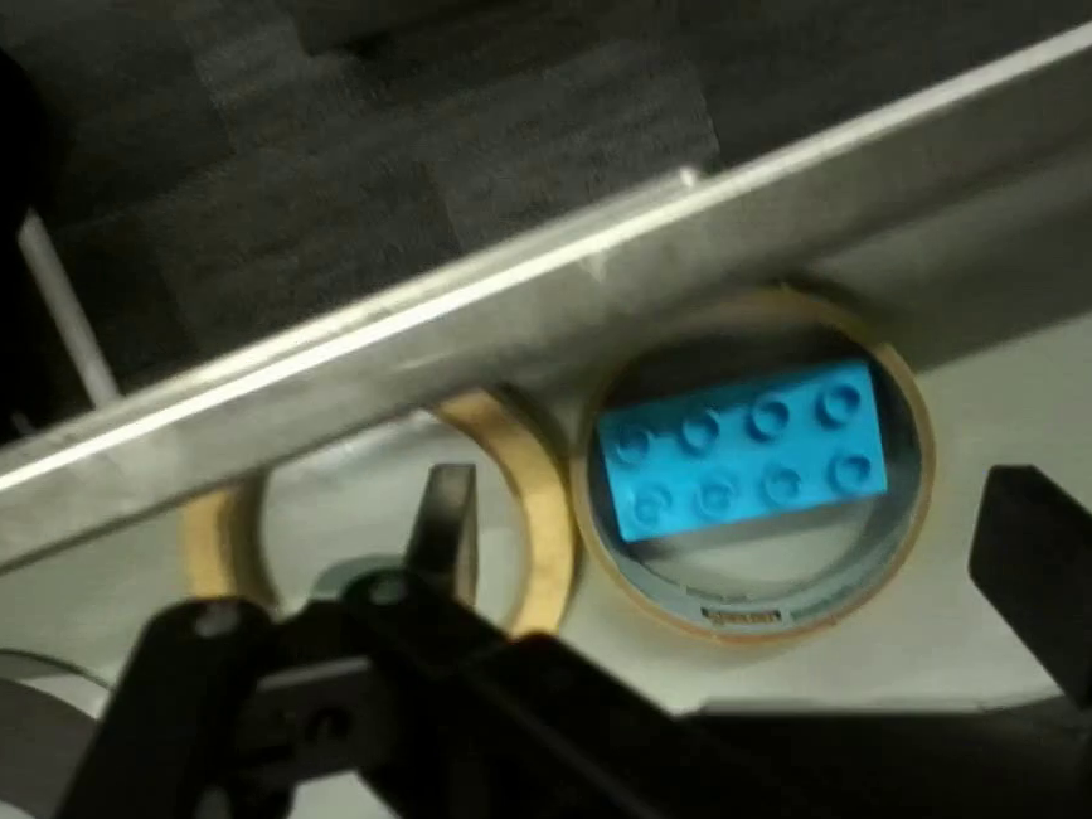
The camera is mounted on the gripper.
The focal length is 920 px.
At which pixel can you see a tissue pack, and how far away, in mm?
Not in the image.

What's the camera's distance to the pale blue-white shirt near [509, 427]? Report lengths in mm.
No pale blue-white shirt visible.

Find a tape roll and give the pixel.
[813, 604]

